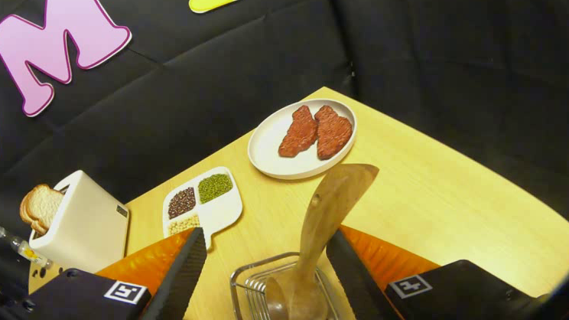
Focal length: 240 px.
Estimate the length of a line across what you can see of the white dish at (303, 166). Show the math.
Physical size ≈ 21.2 cm
Edges: (248, 157), (356, 121)
Size in the image = √((356 - 248)² + (157 - 121)²) = 114 px
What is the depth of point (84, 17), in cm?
41.3
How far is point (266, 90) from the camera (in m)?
0.68
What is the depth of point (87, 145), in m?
0.52
